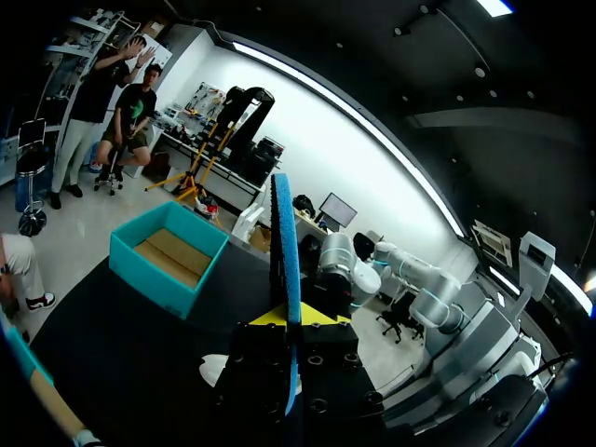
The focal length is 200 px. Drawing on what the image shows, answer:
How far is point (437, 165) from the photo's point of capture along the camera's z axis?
2.805 metres

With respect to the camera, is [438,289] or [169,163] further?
[169,163]

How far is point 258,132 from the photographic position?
284.9cm

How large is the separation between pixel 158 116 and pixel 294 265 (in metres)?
3.462

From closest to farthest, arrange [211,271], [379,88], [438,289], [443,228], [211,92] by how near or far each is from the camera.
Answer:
[438,289] → [211,271] → [379,88] → [211,92] → [443,228]

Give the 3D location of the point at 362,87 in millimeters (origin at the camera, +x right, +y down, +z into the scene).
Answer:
(1021, -2178, 2339)

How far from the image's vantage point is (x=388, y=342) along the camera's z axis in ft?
8.380

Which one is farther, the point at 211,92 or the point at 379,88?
the point at 211,92

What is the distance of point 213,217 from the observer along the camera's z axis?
7.498 ft

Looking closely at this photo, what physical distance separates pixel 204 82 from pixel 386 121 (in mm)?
3140

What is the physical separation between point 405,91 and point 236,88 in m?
2.508

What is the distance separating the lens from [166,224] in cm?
72.3

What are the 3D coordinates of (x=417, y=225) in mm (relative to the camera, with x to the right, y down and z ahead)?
(2591, -51, 3645)

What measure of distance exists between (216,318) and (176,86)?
3660 mm

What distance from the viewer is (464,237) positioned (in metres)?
3.378

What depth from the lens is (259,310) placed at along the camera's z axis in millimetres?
714

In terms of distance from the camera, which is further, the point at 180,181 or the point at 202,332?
the point at 180,181

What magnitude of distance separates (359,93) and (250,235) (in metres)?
2.765

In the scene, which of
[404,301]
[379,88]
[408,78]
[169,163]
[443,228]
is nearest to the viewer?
[408,78]

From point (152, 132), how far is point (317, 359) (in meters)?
3.103

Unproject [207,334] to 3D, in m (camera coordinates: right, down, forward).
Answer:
(-0.262, 0.313, 0.474)

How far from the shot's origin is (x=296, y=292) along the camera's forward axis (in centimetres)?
9.0

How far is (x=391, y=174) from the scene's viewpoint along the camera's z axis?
10.707 ft
